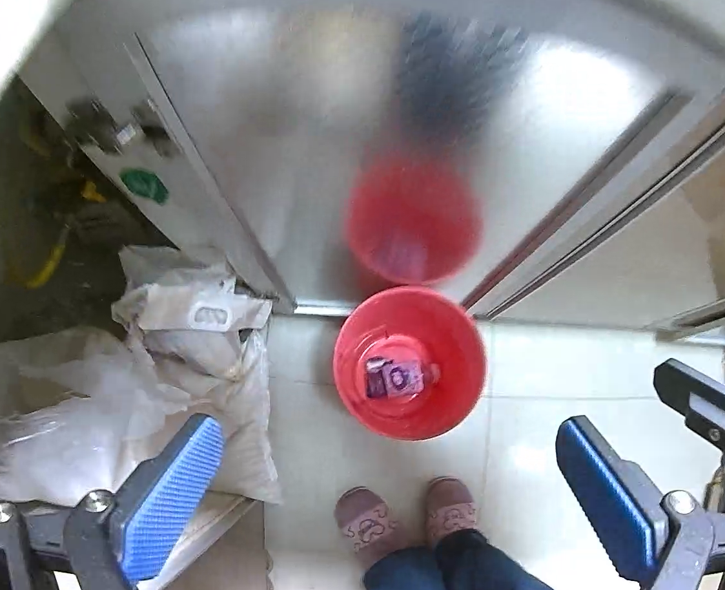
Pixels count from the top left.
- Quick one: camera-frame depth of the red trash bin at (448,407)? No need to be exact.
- That's 59 cm.
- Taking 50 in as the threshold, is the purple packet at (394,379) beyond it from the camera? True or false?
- false
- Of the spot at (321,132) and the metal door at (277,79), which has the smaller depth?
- Going with the metal door at (277,79).
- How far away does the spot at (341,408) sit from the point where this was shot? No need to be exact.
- 74 cm from the camera.
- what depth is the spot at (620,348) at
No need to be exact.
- Maybe 79 cm.
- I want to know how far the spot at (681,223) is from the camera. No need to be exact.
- Depth: 28 cm.
